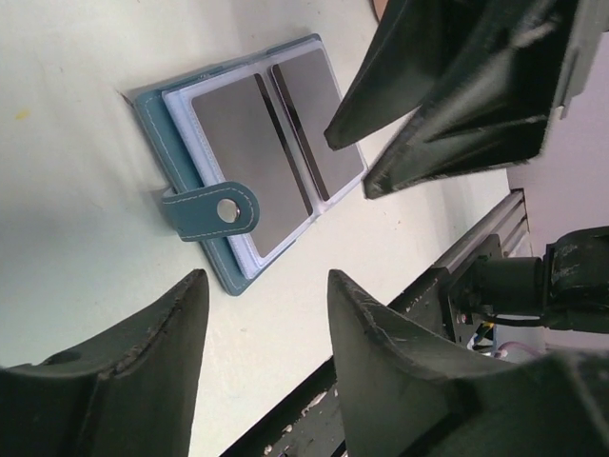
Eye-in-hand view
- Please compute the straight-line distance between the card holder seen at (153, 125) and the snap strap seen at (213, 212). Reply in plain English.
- Roughly 4.9 centimeters.
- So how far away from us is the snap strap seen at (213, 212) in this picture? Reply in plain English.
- The snap strap seen at (213, 212) sits about 16.0 centimeters away.
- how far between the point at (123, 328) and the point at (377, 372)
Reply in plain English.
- They're about 5.5 centimeters apart.
